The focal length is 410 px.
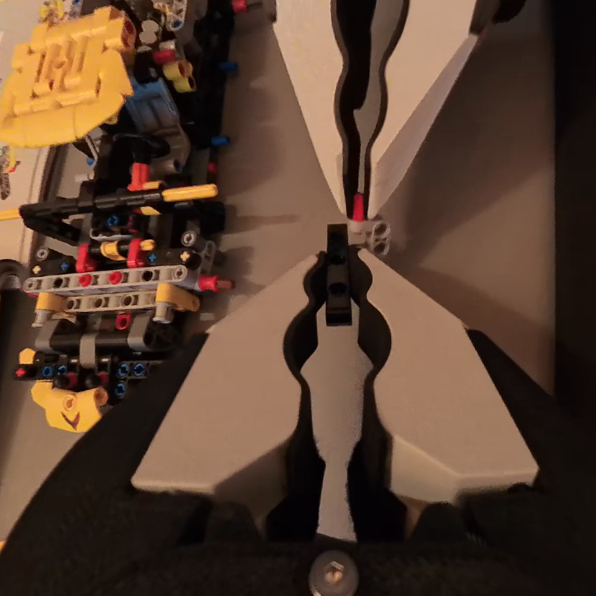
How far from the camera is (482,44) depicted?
0.608ft

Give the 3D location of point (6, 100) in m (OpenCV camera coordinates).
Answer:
(-0.120, -0.083, 0.187)

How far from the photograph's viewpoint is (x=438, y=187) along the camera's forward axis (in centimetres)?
17.6

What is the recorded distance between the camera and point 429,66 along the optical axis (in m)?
0.114

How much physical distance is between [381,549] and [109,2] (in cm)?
30.5

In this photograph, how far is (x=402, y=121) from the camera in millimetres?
122

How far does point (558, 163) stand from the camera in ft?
0.505

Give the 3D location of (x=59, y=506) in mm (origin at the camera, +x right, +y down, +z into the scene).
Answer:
(-34, 31, 66)

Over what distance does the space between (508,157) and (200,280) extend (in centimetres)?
14.5

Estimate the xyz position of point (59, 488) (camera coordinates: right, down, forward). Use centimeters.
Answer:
(-3.6, 2.9, 6.8)

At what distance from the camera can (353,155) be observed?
0.455 feet

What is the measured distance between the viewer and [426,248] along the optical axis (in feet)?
0.563

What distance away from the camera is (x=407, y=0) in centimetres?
10.9

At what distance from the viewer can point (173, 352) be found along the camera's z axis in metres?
0.197

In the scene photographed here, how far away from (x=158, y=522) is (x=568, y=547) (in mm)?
57
